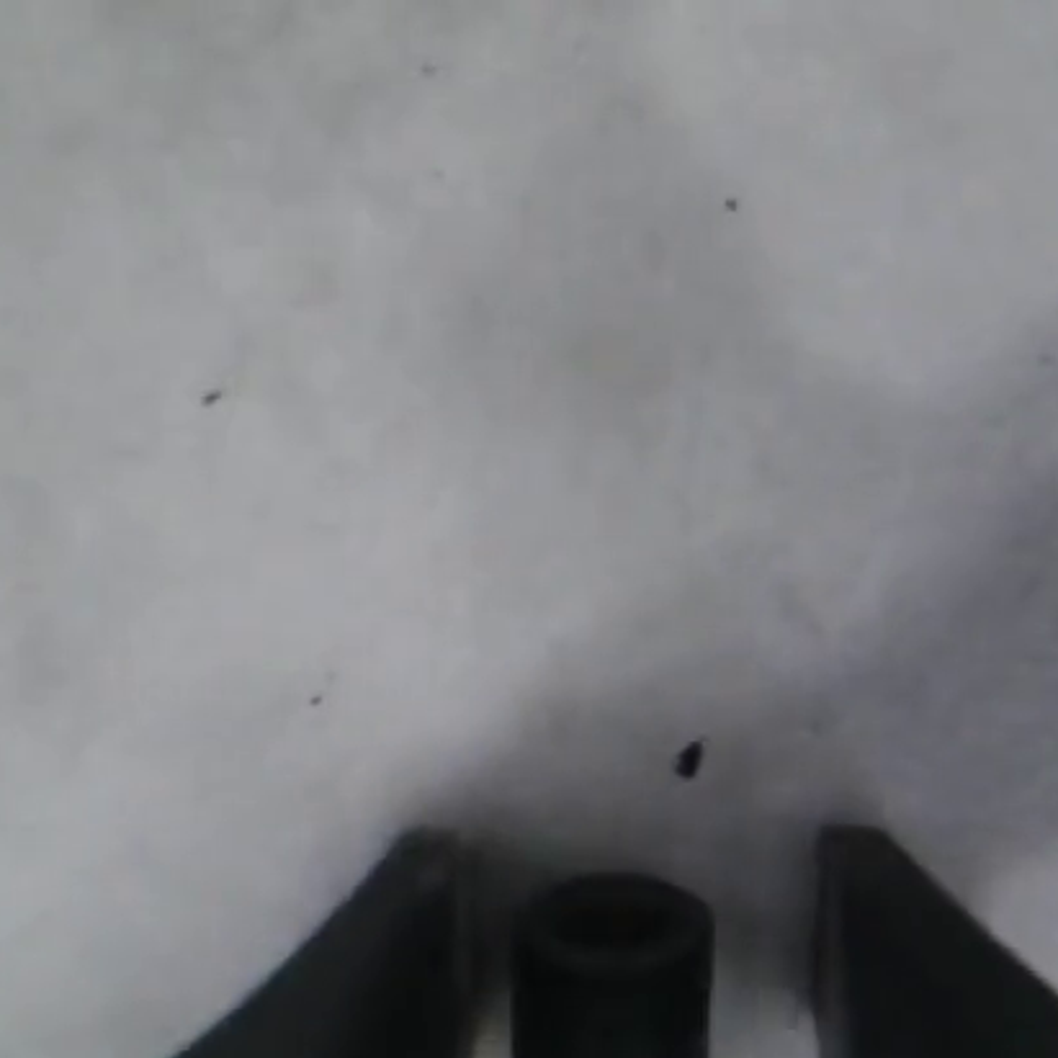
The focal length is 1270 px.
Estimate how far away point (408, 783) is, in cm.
11.8
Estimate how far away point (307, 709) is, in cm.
11.6
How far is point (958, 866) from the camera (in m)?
0.123
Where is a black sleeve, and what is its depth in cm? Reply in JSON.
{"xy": [611, 1041], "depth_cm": 10.5}
